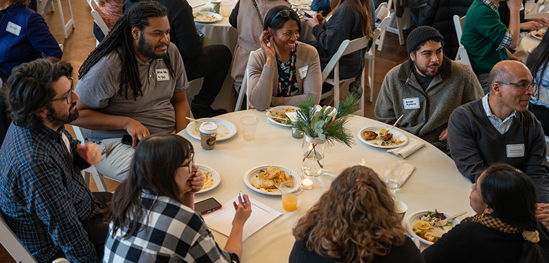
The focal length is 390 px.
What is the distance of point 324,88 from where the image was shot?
3.89 meters

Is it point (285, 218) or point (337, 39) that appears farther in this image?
point (337, 39)

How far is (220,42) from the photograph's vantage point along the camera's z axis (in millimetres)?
4156

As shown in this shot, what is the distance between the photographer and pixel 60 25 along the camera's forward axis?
6.38 metres

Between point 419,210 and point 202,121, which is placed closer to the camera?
point 419,210

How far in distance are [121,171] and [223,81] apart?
2.01 meters

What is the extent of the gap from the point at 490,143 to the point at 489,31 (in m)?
1.81

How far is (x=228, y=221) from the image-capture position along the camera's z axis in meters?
1.64

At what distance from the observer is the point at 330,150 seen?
7.32 feet

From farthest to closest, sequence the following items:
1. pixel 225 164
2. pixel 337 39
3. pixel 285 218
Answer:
pixel 337 39, pixel 225 164, pixel 285 218

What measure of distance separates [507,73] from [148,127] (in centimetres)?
224

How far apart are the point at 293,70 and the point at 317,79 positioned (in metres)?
0.20

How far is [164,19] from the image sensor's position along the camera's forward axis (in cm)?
243

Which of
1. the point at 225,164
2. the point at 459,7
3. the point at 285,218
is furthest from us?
the point at 459,7

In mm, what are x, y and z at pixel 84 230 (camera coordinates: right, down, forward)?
(-806, 419, 1671)

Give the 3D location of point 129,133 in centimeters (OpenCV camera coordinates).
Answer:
(-87, 1, 237)

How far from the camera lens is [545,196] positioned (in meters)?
2.16

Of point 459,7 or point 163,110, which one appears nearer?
point 163,110

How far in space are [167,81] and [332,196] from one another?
175 cm

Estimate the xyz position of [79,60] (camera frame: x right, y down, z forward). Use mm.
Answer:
(-2597, -950, 5254)

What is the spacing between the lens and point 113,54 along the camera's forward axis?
2367mm

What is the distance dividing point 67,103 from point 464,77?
2.45m

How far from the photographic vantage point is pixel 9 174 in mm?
1507
